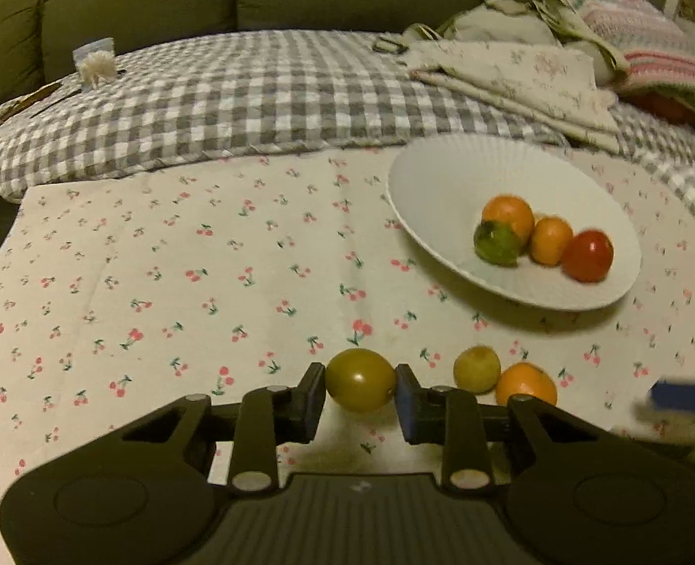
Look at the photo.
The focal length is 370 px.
1. distance from the spot at pixel (599, 55) to the spot at pixel (252, 246)? [millimetres] No need to be exact. Tell me briefly.
628 mm
2. What's the depth to the spot at pixel (287, 101)? [millimetres] No need to be exact. Tell me briefly.
It's about 360 mm away.
3. Does the spot at pixel (599, 55) lie farther from the camera than the spot at pixel (85, 243)? (yes/no)
Yes
4. Could you estimate how far the spot at pixel (252, 246) is from the camera? [millimetres] No need to be exact. Tell me briefly.
The depth is 275 mm.
5. Compared to the spot at pixel (631, 532), how much farther from the lens is the spot at pixel (443, 86)? [millimetres] No need to be exact. Tell me briefly.
Roughly 357 mm.
